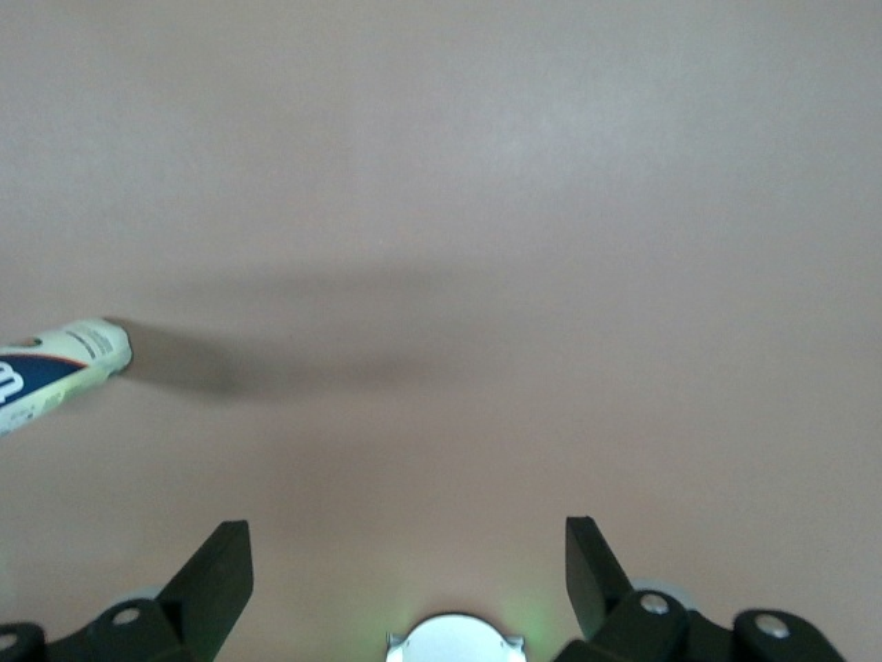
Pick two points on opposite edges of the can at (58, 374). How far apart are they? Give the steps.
Actual span ≈ 6.8 cm
Endpoints: (37, 335), (70, 396)
Span in the image = √((70 - 37)² + (396 - 335)²) = 69 px
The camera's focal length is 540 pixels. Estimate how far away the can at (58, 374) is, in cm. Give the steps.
Distance from the camera = focal length · actual span / span in the image = 540 · 6.8 / 69 = 53.2 cm
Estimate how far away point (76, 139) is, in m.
0.574
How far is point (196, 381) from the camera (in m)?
0.641
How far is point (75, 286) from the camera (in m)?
0.617
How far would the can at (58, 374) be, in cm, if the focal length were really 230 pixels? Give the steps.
Distance from the camera = focal length · actual span / span in the image = 230 · 6.8 / 69 = 22.7 cm
